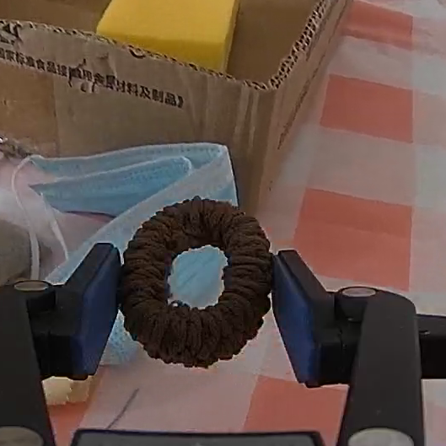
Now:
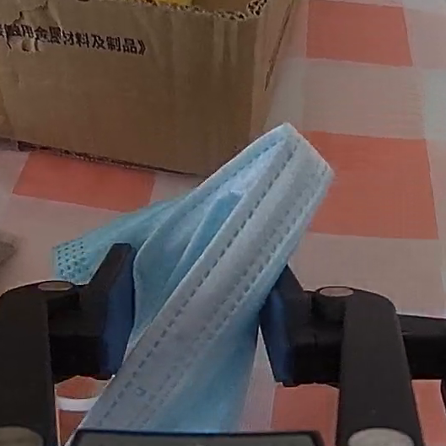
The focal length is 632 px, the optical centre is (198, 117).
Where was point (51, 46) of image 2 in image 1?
[106, 91]
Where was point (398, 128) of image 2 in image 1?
[389, 195]
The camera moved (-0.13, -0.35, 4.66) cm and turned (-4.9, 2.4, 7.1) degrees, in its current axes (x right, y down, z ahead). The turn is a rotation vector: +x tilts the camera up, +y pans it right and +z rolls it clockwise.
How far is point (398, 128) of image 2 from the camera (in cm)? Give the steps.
Same point in image 1: (389, 195)
Lens distortion: too large to triangulate
Estimated depth ≈ 27.2 cm
